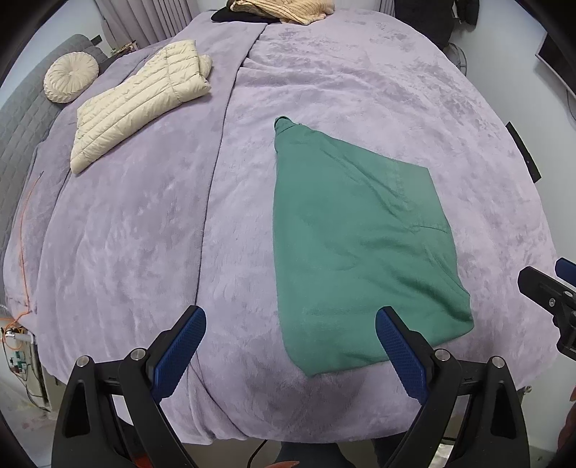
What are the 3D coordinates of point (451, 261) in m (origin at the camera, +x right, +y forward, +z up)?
(0.204, 0.226, -0.020)

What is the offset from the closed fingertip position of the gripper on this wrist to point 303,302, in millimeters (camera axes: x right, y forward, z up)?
(14, 93, -24)

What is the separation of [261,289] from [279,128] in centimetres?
25.1

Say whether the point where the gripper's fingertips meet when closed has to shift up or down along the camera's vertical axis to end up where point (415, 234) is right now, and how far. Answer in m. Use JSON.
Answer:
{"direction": "up", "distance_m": 0.049}

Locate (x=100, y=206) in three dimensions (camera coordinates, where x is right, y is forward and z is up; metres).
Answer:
(-0.395, 0.332, 0.082)

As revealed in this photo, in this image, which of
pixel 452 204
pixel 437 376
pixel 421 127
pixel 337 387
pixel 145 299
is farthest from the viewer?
pixel 421 127

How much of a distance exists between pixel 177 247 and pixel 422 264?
0.333 metres

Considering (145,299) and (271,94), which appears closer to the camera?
(145,299)

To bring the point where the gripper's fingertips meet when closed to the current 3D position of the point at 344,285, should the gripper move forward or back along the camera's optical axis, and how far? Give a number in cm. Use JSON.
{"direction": "forward", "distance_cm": 9.9}

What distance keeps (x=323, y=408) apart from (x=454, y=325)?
0.649 ft

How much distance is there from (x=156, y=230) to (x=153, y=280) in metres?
0.079

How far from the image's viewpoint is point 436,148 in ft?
1.142

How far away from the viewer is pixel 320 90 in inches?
15.30

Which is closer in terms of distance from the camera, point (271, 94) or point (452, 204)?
point (452, 204)

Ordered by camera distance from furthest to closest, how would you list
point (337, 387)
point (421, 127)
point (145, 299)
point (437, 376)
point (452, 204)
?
1. point (421, 127)
2. point (452, 204)
3. point (145, 299)
4. point (337, 387)
5. point (437, 376)

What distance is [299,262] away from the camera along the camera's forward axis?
237mm

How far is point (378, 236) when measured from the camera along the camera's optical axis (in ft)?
0.827

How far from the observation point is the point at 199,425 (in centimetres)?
21.4

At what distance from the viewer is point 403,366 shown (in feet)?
0.246

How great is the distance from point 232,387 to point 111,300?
241 millimetres

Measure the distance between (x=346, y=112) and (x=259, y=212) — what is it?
270 millimetres

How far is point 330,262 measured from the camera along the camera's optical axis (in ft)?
0.784

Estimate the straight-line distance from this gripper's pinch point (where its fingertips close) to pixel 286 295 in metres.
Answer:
0.106

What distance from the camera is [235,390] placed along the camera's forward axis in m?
0.241

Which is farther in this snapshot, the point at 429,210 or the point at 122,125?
the point at 122,125

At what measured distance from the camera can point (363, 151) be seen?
0.300 metres

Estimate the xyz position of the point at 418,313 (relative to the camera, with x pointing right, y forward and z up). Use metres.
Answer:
(0.152, 0.222, -0.080)
